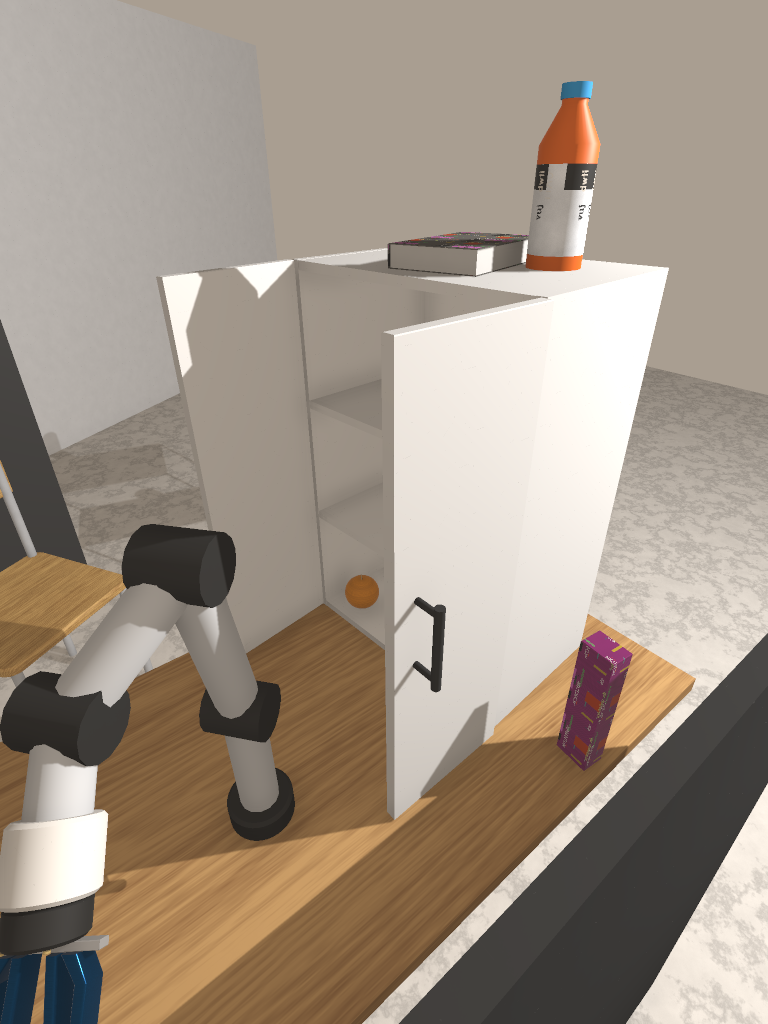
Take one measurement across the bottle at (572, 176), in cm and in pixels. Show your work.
True size ≈ 6.0 cm
Edge pixels: (536, 172), (594, 179)
Size in pixels = √((594 - 536)² + (179 - 172)²) = 58 px
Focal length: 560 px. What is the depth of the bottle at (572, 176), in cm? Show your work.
Depth = focal length · true size / size in pixels = 560 · 6.0 / 58 = 57.9 cm
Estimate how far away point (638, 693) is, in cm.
85.6
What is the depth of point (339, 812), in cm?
70.1
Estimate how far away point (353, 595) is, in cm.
98.2
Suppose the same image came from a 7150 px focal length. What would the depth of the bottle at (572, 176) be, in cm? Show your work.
Depth = focal length · true size / size in pixels = 7150 · 6.0 / 58 = 739.7 cm
